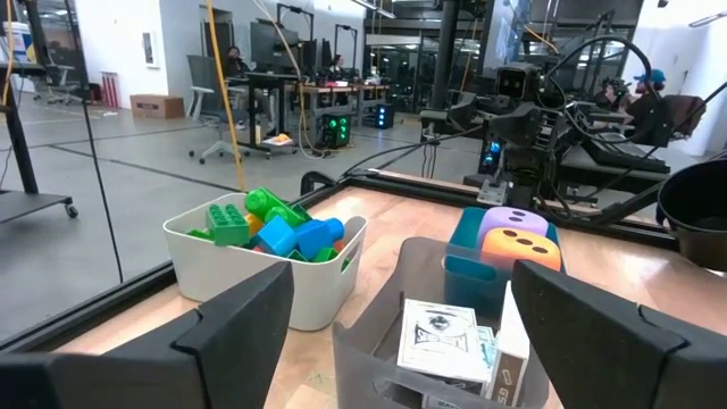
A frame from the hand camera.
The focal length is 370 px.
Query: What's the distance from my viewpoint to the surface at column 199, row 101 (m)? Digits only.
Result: 3.99
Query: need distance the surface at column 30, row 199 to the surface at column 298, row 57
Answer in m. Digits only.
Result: 2.95
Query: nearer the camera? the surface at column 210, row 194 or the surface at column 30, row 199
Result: surface at column 30, row 199
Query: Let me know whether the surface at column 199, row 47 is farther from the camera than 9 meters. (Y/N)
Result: N.
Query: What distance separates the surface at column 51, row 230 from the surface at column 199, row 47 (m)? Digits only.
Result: 4.03
